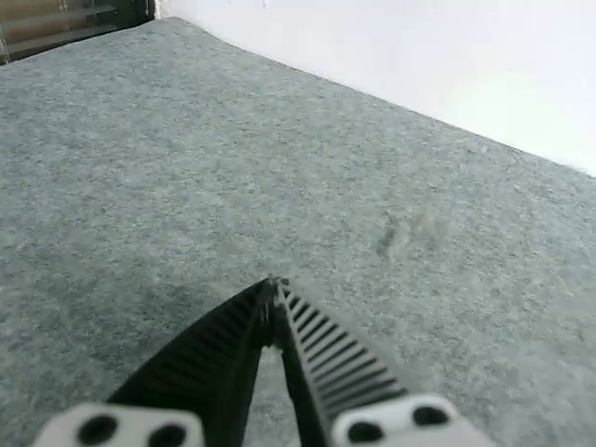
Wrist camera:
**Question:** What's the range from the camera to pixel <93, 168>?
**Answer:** The camera is 31.7 cm from pixel <93, 168>.

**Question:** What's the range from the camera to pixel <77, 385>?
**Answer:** The camera is 19.8 cm from pixel <77, 385>.

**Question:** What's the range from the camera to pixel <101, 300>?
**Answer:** The camera is 23.4 cm from pixel <101, 300>.

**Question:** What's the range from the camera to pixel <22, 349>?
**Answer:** The camera is 20.8 cm from pixel <22, 349>.

